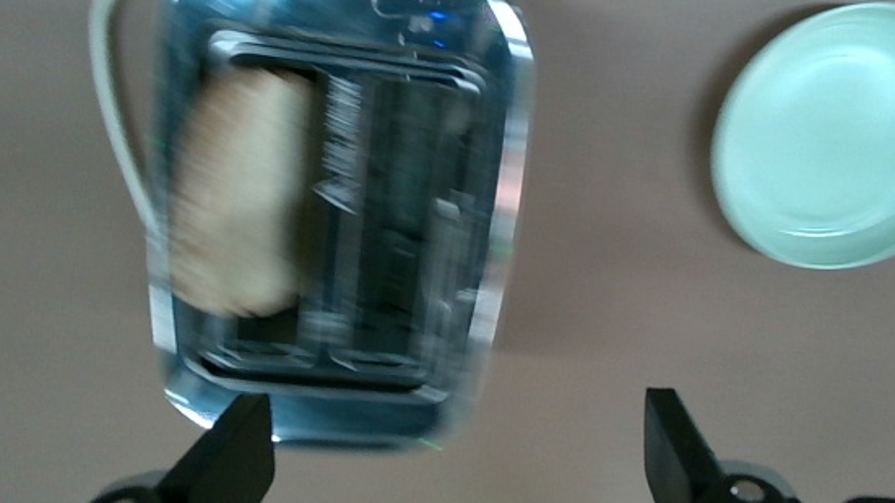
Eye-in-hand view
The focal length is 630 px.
[request] Horizontally in the frame, is the chrome-topped toaster to the right or left of the hand?
[reply] Left.
[request] As pictured, are the gripper fingers to the left or the right of the tan bread slice?
[reply] Right.
[request] Is advancing the gripper 10 cm enough to take its fingertips past the tan bread slice? (yes/no)
[reply] Yes.
[request] Quick question: up or down in the image to get the gripper away from the chrome-topped toaster?
[reply] Down.
